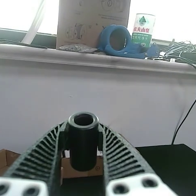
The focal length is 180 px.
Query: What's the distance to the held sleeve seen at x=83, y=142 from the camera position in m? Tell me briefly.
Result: The held sleeve seen at x=83, y=142 lies at roughly 0.120 m from the camera.
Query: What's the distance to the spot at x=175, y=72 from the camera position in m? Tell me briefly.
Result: The spot at x=175, y=72 lies at roughly 0.575 m from the camera.
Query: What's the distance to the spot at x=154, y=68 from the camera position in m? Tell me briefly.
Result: The spot at x=154, y=68 lies at roughly 0.536 m from the camera.
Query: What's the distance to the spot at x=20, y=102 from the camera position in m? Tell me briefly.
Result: The spot at x=20, y=102 lies at roughly 0.452 m from the camera.
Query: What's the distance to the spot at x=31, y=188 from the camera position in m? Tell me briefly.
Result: The spot at x=31, y=188 lies at roughly 0.071 m from the camera.
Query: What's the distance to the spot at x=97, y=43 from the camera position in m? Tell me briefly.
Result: The spot at x=97, y=43 lies at roughly 0.524 m from the camera.
